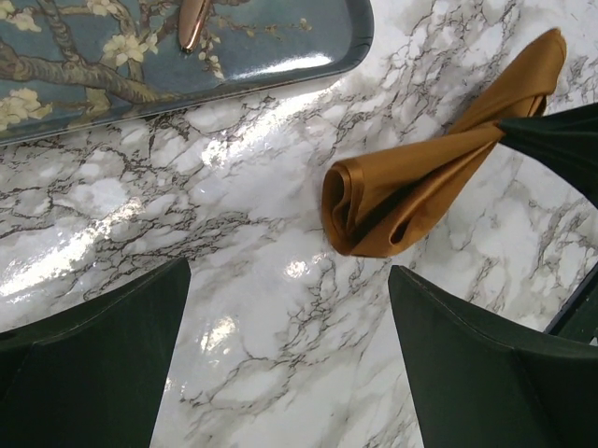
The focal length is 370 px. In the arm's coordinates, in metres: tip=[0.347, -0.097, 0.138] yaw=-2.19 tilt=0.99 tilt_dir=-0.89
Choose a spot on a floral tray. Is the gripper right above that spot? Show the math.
Floral tray: pixel (86, 63)
Going straight down, the gripper lands at: (228, 264)
Offset right in the picture ≈ -0.091 m
Offset up in the picture ≈ 0.124 m
Picture right, in the arm's axes = (cos(yaw), sin(yaw)) = (cos(-2.19), sin(-2.19)) = (-0.580, -0.814)
Picture up, in the arm's axes = (-sin(yaw), cos(yaw)) = (0.814, -0.580)
Move = offset right · picture right + offset up · picture up = -0.091 · (-0.580, -0.814) + 0.124 · (0.814, -0.580) = (0.154, 0.002) m
Target = tip + move = (0.347, -0.097) + (0.154, 0.002) = (0.501, -0.095) m
Length of the move = √(0.154² + 0.002²) = 0.154 m
Lined up (within 0.02 m)? 0.154 ≥ 0.02, so no
